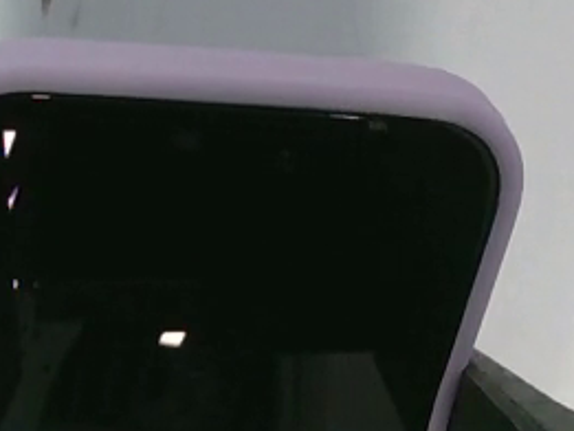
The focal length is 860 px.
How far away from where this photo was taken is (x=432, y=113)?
0.104m

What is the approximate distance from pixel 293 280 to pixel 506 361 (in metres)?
0.114

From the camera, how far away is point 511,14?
7.56 inches

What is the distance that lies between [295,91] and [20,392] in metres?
0.058

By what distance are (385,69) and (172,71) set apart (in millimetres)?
26

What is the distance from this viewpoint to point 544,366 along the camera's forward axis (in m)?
0.214

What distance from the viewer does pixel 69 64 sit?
0.321 ft

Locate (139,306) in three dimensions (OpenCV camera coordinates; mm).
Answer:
(-20, 12, 114)

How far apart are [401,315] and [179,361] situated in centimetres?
3.1

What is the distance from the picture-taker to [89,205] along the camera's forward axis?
0.105 metres

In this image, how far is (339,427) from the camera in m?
0.128

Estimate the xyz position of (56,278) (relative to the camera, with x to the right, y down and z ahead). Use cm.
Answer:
(-3.0, 0.8, 11.0)

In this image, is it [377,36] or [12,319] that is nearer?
[12,319]

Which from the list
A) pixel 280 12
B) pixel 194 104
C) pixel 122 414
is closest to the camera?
pixel 194 104

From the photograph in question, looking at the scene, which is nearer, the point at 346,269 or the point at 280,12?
the point at 346,269

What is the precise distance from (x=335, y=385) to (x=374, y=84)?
0.045m

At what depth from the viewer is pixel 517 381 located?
0.115m

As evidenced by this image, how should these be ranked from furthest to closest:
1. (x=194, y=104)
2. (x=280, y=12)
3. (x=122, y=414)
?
(x=280, y=12), (x=122, y=414), (x=194, y=104)

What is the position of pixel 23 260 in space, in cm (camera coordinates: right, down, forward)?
(-3.4, 0.6, 10.8)

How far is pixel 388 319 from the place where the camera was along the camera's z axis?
4.68 inches

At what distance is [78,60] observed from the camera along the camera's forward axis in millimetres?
98
